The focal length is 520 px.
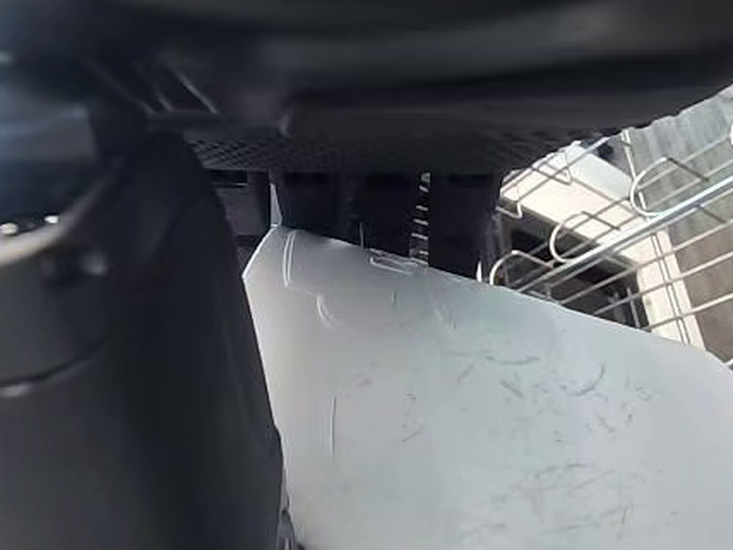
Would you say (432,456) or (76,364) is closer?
(76,364)

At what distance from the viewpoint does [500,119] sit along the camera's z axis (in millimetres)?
61

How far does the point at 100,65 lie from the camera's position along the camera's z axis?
49 millimetres

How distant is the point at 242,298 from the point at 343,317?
0.03 meters

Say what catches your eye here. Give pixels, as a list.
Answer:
- cup (521, 439)

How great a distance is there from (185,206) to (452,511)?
0.07 metres

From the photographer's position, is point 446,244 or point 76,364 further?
point 446,244

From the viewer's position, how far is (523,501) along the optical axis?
3.76 inches

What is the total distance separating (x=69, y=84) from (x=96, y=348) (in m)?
0.03

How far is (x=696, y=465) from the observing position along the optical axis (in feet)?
0.33

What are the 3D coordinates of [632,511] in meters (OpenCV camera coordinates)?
(0.047, 0.042, 0.096)

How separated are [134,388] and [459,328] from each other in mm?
64

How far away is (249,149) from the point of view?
7.7 centimetres

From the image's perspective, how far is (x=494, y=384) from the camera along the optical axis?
0.324 ft

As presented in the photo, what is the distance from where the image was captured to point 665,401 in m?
0.10

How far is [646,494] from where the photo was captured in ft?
0.32

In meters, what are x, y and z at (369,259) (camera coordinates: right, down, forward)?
(0.001, -0.003, 0.109)

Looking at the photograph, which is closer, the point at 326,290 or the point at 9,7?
the point at 9,7
